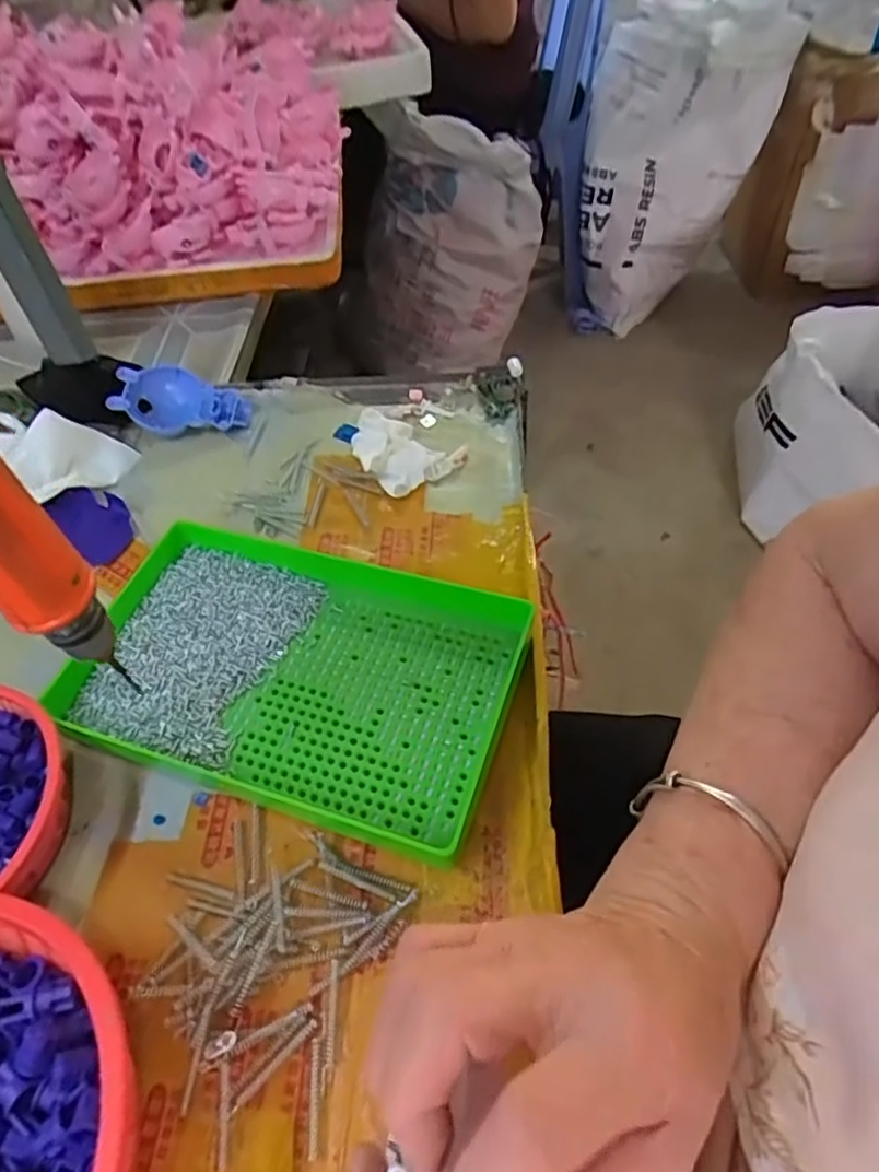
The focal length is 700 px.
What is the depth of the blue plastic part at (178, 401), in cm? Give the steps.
Edge pixels: (116, 374), (250, 422)
True size ~ 11.4 cm
Size in the image = sqrt((250 - 116)**2 + (422 - 374)**2) = 142 px
Depth = focal length * true size / size in the image = 700 * 11.4 / 142 = 56.2 cm
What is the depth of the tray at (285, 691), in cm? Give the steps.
Edge pixels: (66, 662), (478, 795)
True size ~ 25.1 cm
Size in the image = sqrt((478 - 66)**2 + (795 - 662)**2) = 433 px
Depth = focal length * true size / size in the image = 700 * 25.1 / 433 = 40.6 cm
